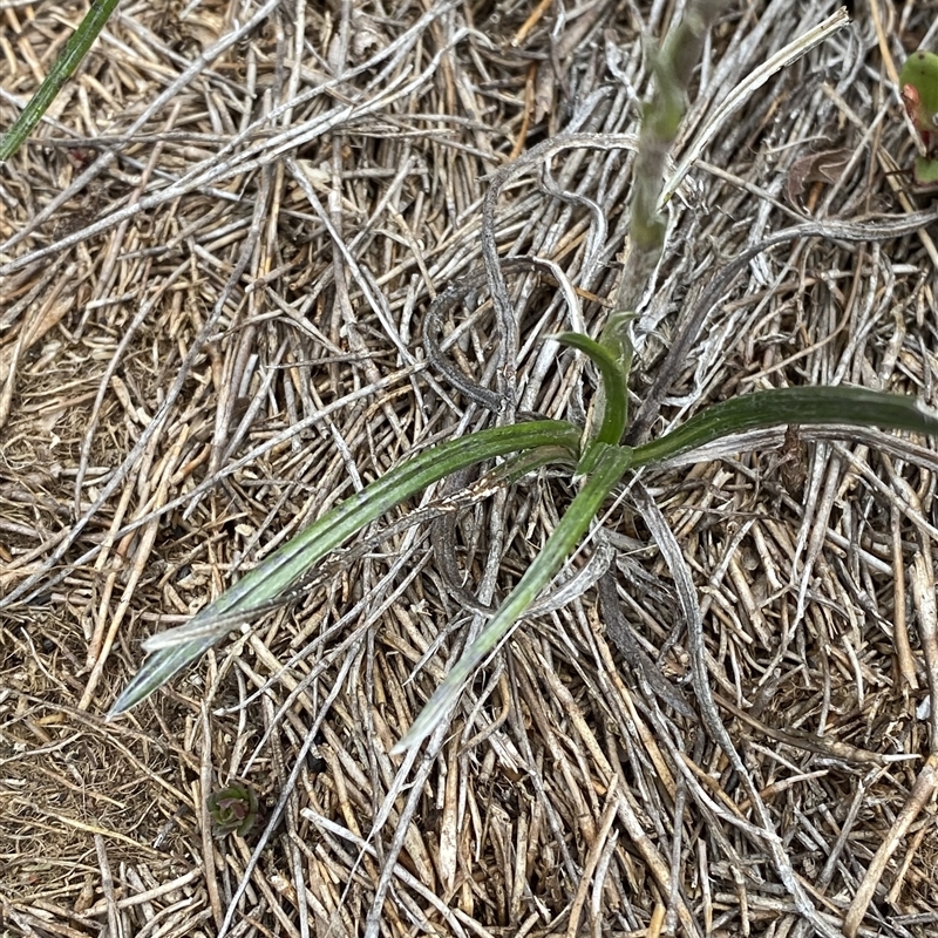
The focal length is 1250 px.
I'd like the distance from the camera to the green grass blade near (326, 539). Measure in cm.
16.6

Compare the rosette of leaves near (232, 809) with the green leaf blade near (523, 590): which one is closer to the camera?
green leaf blade

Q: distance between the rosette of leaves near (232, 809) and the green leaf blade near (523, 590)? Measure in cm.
6.5

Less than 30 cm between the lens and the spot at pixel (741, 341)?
yep

